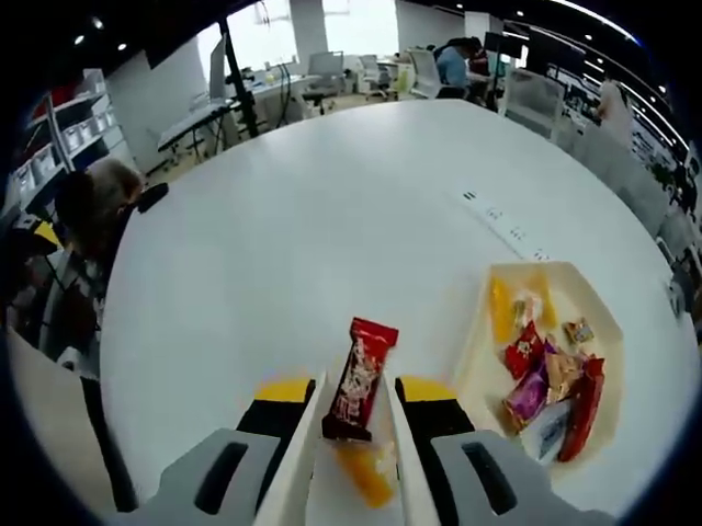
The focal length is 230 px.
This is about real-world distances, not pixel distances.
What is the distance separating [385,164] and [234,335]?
314mm

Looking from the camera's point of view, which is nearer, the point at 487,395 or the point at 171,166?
the point at 487,395

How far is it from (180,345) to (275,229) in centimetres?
17.4

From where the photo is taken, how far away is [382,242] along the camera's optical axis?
23.8 cm

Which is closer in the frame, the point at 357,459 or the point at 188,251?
the point at 357,459

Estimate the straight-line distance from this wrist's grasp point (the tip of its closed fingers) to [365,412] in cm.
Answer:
4.1

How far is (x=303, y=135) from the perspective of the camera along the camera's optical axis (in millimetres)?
451

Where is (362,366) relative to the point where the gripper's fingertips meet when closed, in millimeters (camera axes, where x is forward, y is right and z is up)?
(27, -6, -13)

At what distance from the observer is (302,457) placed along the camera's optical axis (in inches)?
1.94

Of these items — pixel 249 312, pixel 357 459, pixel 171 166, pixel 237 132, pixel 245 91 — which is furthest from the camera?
pixel 171 166

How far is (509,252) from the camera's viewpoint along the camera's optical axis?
0.219m

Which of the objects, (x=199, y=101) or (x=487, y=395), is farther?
(x=199, y=101)

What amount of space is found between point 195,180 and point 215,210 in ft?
0.635

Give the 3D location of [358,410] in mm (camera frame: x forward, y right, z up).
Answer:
(136, 2, -94)

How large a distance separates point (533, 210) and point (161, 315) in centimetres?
51.8

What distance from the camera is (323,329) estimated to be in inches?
7.38

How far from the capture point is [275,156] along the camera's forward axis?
1.294ft

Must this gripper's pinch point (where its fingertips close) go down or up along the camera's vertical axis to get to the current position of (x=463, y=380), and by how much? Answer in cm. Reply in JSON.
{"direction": "down", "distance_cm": 2.7}

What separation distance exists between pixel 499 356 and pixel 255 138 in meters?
0.649

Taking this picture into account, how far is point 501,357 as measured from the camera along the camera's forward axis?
0.150 meters

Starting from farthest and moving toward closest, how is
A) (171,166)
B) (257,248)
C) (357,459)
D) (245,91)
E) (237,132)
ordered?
(171,166) → (237,132) → (245,91) → (257,248) → (357,459)

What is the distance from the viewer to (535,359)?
0.435ft

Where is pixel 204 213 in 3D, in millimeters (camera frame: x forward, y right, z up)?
(309, -243, 93)

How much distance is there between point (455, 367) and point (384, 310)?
77 millimetres

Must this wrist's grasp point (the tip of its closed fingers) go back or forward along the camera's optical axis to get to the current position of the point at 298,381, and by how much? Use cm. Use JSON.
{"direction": "back", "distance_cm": 3.7}

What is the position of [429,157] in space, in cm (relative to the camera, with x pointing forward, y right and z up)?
(34.7, 12.6, 19.3)

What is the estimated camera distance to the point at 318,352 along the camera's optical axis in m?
0.176
